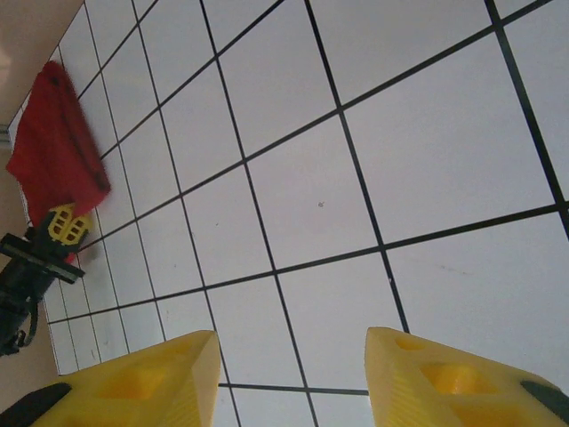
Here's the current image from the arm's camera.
[request] Could you check which is nearer to the camera, the point at (338, 115) or the point at (63, 334)? Tell me briefly.
[reply] The point at (338, 115) is closer to the camera.
[request] Next, the distance between the point at (432, 323) and the point at (444, 180). Tell me briefly.
[reply] Approximately 9.0 centimeters.
[request] Say whether the point at (346, 371) is located less than 10 centimeters from the camera that shot this. Return a boolean.
[reply] false
[request] How much farther from the camera is the point at (432, 323) than the point at (136, 389)? Tell me briefly.
[reply] Around 15.0 centimeters, I think.
[request] What's the camera depth reading for the point at (177, 25)? Tell me briefly.
[reply] Roughly 34.4 centimeters from the viewpoint.
[request] Depth reading at the point at (444, 180)? Tell me briefly.
[reply] Looks like 20.8 centimeters.
